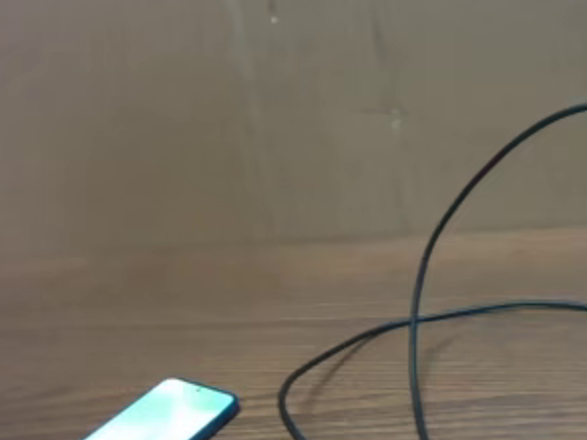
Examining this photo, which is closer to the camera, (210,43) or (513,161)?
(513,161)

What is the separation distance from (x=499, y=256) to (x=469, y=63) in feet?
0.568

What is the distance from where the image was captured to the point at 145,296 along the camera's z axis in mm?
657

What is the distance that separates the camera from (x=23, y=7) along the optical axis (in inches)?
28.56

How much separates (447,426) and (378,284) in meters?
0.204

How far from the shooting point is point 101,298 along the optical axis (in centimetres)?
67.7

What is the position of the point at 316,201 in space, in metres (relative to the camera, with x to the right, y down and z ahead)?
(0.026, -0.018, 0.678)

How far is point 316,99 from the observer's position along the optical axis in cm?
63.9

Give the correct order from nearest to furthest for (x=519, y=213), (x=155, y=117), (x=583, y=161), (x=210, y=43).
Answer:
(x=583, y=161) → (x=519, y=213) → (x=210, y=43) → (x=155, y=117)

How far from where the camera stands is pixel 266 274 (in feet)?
2.092

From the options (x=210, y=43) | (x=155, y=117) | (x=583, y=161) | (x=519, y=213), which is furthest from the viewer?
(x=155, y=117)

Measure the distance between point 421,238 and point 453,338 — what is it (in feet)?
0.629

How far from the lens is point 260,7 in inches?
24.73

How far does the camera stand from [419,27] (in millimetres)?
577

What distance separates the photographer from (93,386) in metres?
0.519

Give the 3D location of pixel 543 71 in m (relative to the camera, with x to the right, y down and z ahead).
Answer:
(0.217, -0.130, 0.547)

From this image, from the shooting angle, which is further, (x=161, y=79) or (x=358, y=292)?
(x=161, y=79)

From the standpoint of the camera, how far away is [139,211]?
2.514 ft

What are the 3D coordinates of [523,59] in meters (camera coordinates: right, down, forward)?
(0.200, -0.140, 0.550)

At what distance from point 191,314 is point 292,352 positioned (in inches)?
5.30

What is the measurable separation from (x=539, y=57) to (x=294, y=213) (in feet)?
0.947

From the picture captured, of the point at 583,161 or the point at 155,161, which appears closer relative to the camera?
the point at 583,161

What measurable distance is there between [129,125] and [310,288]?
0.926 ft
